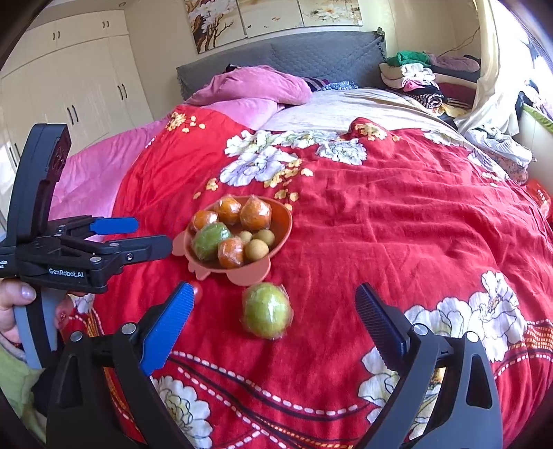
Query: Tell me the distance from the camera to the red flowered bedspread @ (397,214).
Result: 22.6 cm.
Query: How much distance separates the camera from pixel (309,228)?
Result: 25.2 cm.
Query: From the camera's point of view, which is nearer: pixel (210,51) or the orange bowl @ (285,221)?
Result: The orange bowl @ (285,221).
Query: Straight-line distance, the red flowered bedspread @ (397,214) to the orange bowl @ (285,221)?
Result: 14.0 cm.
